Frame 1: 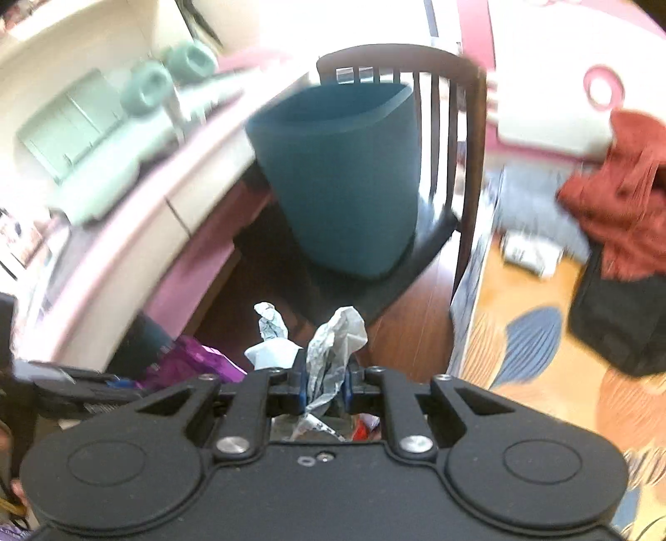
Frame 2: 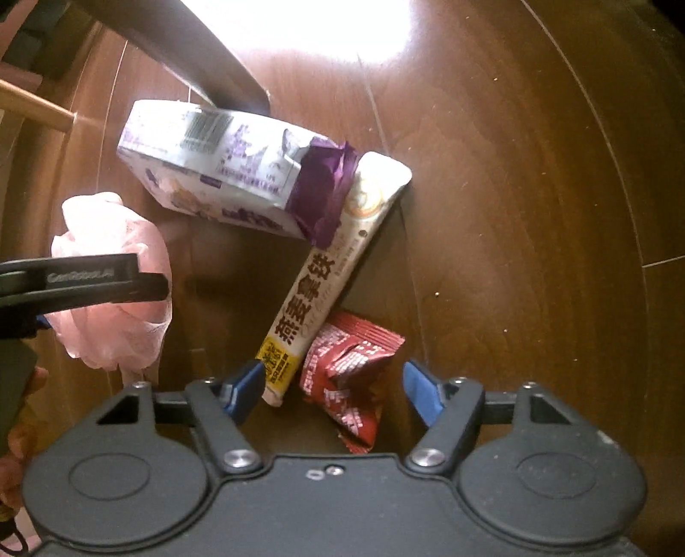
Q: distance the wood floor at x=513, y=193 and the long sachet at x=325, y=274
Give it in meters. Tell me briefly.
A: Around 0.12 m.
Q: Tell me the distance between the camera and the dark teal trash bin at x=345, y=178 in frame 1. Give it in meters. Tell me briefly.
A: 0.37 m.
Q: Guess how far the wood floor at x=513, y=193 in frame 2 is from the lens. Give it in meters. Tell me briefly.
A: Looks like 0.16 m.
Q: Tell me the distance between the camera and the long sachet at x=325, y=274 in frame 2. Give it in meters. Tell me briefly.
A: Estimated at 0.17 m.
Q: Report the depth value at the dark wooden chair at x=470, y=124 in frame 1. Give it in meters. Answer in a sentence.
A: It's 0.43 m away.
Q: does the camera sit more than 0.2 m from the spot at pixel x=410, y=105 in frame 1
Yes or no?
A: yes
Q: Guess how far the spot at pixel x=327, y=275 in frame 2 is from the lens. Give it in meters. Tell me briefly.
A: Close to 0.17 m.
